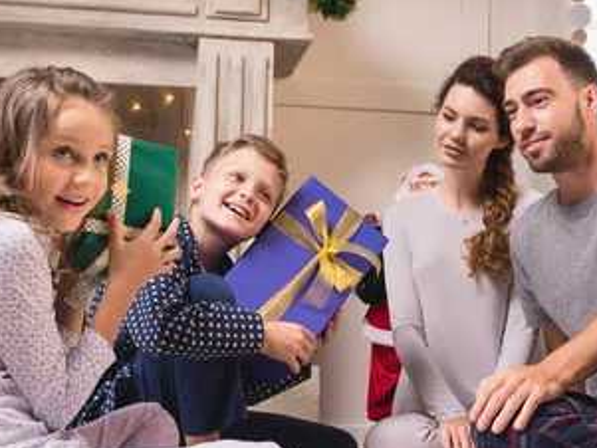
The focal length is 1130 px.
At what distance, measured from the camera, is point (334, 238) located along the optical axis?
205cm

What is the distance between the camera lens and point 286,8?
10.5ft

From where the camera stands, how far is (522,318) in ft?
7.25

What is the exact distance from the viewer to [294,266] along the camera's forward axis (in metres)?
2.04

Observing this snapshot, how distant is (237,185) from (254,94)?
117 cm

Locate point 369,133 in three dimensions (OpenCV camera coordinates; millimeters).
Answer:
(234, -295, 3704)

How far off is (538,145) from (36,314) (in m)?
0.87

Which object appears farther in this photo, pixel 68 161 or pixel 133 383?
pixel 133 383

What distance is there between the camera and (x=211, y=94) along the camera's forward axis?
3.17 m

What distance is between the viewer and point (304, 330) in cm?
197

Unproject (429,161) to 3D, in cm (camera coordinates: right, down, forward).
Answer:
(43, -21, 372)

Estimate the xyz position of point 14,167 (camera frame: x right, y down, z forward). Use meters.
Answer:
(-0.34, -0.07, 1.39)

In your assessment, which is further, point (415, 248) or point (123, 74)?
point (123, 74)

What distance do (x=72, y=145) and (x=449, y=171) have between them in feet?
3.83

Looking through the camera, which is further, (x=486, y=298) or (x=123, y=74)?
(x=123, y=74)

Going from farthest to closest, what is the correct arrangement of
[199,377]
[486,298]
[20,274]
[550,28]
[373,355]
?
[550,28] → [373,355] → [486,298] → [199,377] → [20,274]

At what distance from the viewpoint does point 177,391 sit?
1.88 m

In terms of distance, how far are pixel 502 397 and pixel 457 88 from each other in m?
0.93

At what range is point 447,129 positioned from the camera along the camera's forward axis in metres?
2.31

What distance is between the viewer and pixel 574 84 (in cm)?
183

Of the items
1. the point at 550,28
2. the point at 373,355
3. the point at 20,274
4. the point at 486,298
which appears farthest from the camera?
the point at 550,28

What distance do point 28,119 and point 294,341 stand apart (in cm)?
70

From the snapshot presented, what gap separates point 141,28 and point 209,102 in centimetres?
27
